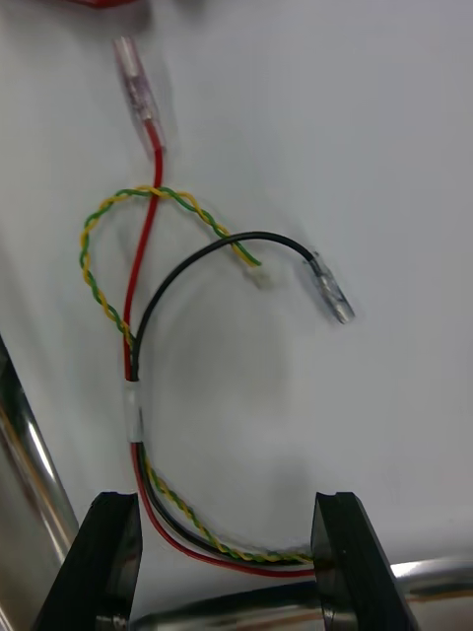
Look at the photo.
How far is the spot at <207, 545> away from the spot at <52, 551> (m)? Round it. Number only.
0.05
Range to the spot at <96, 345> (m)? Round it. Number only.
0.11
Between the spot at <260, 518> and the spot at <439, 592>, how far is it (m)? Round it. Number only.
0.08
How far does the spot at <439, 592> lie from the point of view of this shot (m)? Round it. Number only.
0.15
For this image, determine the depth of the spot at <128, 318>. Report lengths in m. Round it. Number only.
0.11
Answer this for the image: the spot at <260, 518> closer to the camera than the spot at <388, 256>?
No.
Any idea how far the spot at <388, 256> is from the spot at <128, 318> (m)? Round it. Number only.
0.08
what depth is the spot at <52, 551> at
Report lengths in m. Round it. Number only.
0.13
